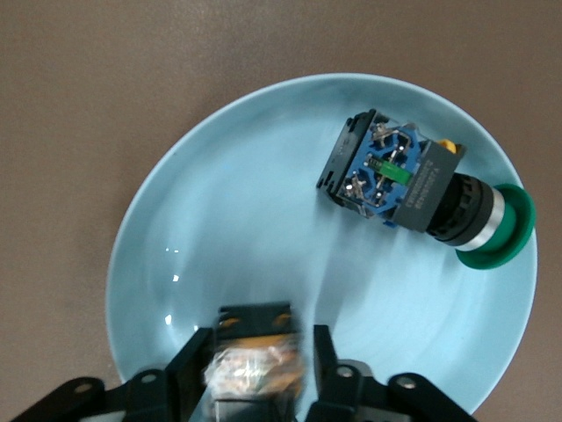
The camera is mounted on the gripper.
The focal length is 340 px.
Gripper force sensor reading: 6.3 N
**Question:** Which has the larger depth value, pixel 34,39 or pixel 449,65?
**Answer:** pixel 449,65

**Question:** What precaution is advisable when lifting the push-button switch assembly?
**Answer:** Grip its body without pressing the button.

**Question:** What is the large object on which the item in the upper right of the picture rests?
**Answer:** It is a round plate.

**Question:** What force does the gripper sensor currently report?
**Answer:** 6.3 N

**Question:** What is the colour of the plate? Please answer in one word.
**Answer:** Blue

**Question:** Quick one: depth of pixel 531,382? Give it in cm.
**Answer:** 19.2 centimeters

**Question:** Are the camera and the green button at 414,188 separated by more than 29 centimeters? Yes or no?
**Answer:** no

